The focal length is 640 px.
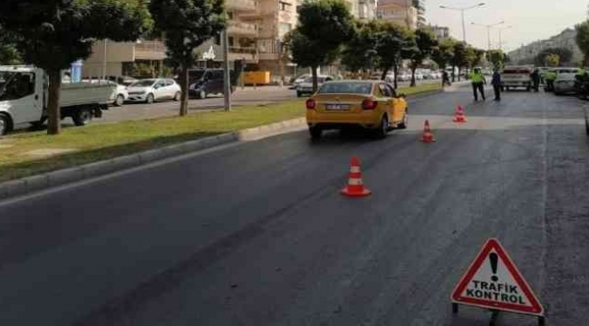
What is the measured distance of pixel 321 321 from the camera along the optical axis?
4.14 meters

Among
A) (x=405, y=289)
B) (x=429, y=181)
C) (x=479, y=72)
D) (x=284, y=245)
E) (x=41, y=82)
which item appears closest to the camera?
(x=405, y=289)

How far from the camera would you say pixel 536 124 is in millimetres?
18062

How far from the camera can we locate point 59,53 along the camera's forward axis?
49.6 feet

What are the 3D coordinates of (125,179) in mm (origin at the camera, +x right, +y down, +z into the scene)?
(-2634, 261, 9906)

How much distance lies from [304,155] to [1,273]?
7.66 meters

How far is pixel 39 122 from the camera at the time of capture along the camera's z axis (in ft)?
63.6

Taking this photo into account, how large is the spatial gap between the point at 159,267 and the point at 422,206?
354cm

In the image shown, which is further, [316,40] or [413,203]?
[316,40]

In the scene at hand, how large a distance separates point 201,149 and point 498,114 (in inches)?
493

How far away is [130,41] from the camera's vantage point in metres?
16.3

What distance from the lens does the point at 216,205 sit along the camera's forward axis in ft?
25.7

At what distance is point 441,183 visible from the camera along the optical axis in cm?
909

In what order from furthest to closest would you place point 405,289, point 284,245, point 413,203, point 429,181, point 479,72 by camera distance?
point 479,72 → point 429,181 → point 413,203 → point 284,245 → point 405,289

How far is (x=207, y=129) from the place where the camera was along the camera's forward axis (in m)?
16.7

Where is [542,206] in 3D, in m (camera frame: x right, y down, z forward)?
(2.93, 0.52, 7.53)

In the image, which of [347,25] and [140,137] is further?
[347,25]

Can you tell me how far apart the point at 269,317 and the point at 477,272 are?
4.53 ft

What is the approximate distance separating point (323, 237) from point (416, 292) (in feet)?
5.55

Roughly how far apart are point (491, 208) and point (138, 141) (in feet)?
28.2

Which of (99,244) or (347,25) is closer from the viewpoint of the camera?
(99,244)

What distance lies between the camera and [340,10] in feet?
104

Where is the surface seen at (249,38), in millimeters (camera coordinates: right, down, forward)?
(-5579, -15497, 79062)
